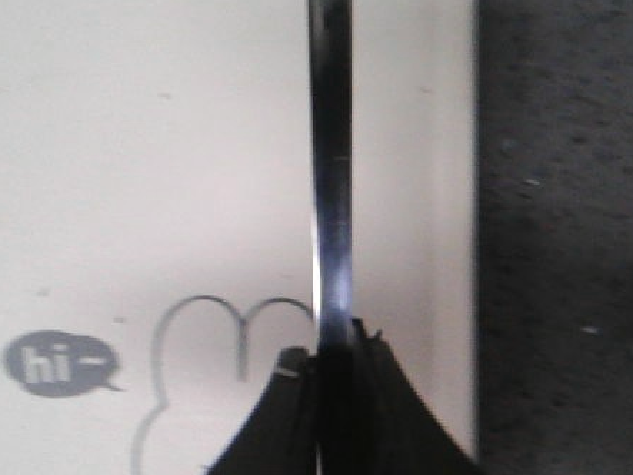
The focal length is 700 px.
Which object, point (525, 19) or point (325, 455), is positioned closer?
point (325, 455)

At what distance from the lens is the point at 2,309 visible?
0.200 metres

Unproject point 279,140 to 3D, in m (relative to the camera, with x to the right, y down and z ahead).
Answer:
(-0.011, -0.028, 0.200)

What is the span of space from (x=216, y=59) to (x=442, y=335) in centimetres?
10.1

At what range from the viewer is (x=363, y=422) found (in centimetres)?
9.0

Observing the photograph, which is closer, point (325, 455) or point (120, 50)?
point (325, 455)

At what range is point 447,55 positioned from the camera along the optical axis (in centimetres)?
19.6

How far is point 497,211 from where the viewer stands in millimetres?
201

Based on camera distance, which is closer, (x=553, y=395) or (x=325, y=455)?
(x=325, y=455)

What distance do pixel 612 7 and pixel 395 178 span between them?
0.080 metres

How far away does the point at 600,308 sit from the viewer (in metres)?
0.200

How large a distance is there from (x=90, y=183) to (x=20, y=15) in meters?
0.052

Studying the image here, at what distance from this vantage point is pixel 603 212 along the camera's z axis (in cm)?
20.1

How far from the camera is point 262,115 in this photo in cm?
20.0

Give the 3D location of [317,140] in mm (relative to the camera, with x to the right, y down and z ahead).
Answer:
(0, -17, 126)

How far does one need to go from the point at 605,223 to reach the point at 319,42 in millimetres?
119

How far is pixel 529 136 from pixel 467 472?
0.469 ft

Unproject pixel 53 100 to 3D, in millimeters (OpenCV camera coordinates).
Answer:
(-75, -39, 201)

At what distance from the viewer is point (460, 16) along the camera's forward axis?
19.1cm

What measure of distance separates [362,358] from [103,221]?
0.118 metres

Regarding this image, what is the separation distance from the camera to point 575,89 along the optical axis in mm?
201
